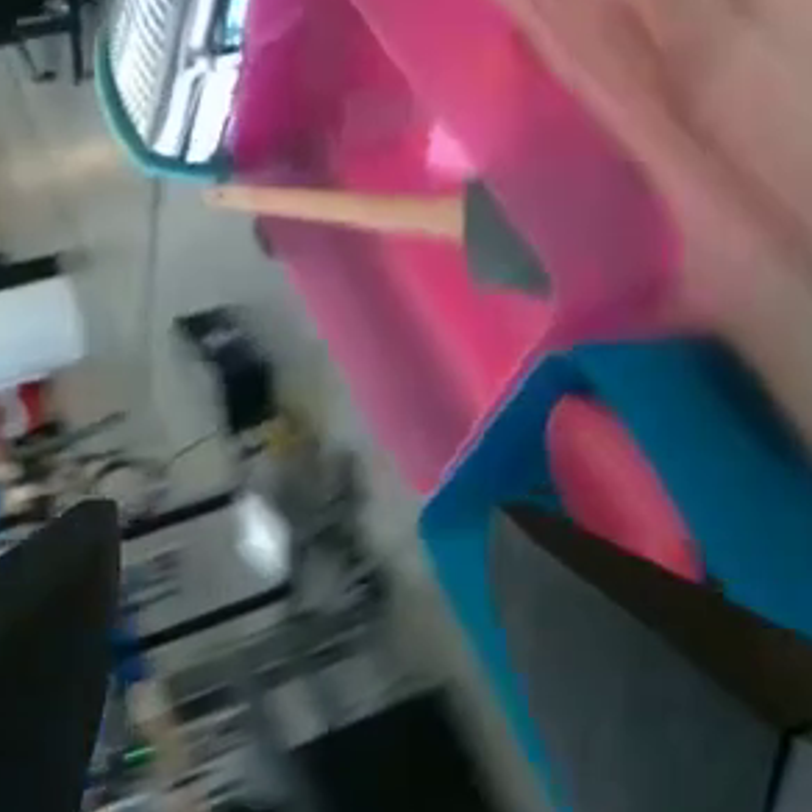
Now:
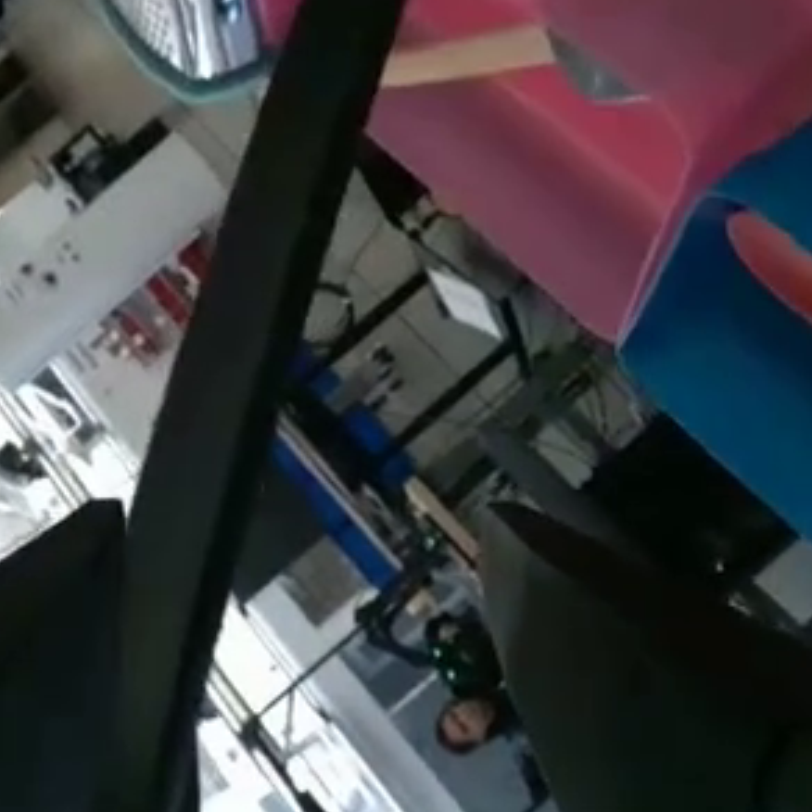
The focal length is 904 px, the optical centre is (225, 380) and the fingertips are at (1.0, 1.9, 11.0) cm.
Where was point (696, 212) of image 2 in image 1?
[535, 375]
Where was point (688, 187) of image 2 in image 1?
[534, 354]
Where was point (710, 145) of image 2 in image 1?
[565, 317]
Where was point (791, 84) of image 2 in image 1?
[634, 306]
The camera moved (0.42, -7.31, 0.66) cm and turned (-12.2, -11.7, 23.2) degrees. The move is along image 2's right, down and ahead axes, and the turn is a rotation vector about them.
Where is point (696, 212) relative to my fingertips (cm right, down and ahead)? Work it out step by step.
Same point in image 1: (535, 375)
Lens distortion: small
Without the rotation = (535, 375) rotated by (12.2, 11.7, -23.2) degrees = (700, -8)
Shift in y = -8 - 212 = -220 px
Pixels from centre = -8 - 380 = -388 px
Depth = (focal length * move down - pixels from centre * move ahead) / shift = (904 * (-7.31) - (-388) * 0.66) / (-220) = (-6608.24 - (-256.08)) / (-220) = -6352.16 / (-220) = 28.9 cm
Right of the camera = (x - centre x) * depth / focal length = (696 - 225) * 28.9 / 904 = 15.1 cm
Down from the camera = (y - centre y) * depth / focal length = (212 - 380) * 28.9 / 904 = -5.4 cm
Offset = (right, down, depth) - fingertips = (15.1, -5.4, 28.9) - (1.0, 1.9, 11.0) = (14.1, -7.3, 17.9) cm
Between the fingers? no
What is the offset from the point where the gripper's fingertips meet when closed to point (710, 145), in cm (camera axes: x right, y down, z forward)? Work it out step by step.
Same point in image 1: (565, 317)
Lens distortion: small
Without the rotation = (565, 317) rotated by (12.2, 11.7, -23.2) degrees = (714, -90)
Shift in y = -90 - 145 = -235 px
Pixels from centre = -90 - 380 = -470 px
Depth = (focal length * move down - pixels from centre * move ahead) / shift = (904 * (-7.31) - (-470) * 0.66) / (-235) = (-6608.24 - (-310.2)) / (-235) = -6298.04 / (-235) = 26.8 cm
Right of the camera = (x - centre x) * depth / focal length = (710 - 225) * 26.8 / 904 = 14.4 cm
Down from the camera = (y - centre y) * depth / focal length = (145 - 380) * 26.8 / 904 = -7.0 cm
Offset = (right, down, depth) - fingertips = (14.4, -7.0, 26.8) - (1.0, 1.9, 11.0) = (13.4, -8.9, 15.8) cm
Between the fingers? no
